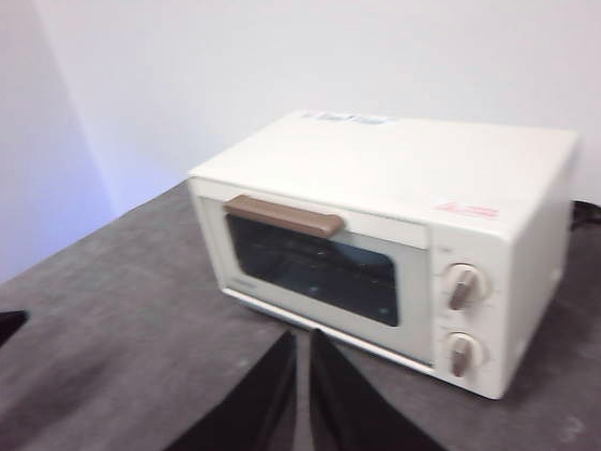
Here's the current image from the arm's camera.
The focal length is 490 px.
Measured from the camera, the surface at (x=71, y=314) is 69.5 cm away.
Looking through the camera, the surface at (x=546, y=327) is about 54.0 cm away.
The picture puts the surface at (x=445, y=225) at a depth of 37.6 cm.
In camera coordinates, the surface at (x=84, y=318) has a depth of 68.3 cm.
